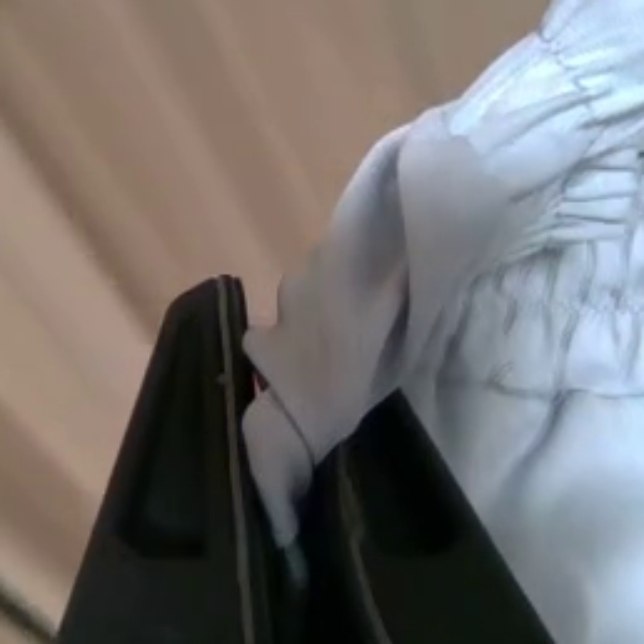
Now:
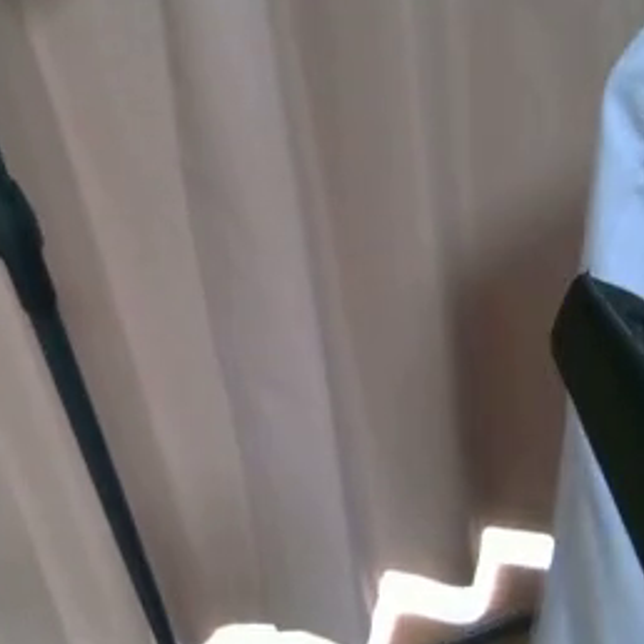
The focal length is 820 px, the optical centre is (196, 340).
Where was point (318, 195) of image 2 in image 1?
[127, 227]
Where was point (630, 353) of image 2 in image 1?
on the gripper
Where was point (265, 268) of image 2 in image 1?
[88, 320]
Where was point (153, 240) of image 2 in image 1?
out of view
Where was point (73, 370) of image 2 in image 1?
out of view
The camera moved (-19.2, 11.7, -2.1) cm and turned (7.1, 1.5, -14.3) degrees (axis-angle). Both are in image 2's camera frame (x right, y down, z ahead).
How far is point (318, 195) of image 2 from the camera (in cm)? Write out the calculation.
Same point in image 1: (127, 227)
Lens distortion: small
Without the rotation = (127, 227) rotated by (-7.1, -1.5, 14.3) degrees = (124, 312)
Shift in x = 124 − 318 = -194 px
Pixels from centre = 124 − 196 = -72 px
Depth = (focal length × move right − pixels from centre × move ahead) / shift = (820 × (-19.2) − (-72) × (-2.1)) / (-194) = (-15744 − 151.2) / (-194) = -15895.2 / (-194) = 81.9 cm
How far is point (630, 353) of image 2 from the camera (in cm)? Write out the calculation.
Same point in image 1: it moves with the camera, so can't triangulate
Depth by eye ≈ 13.7 cm
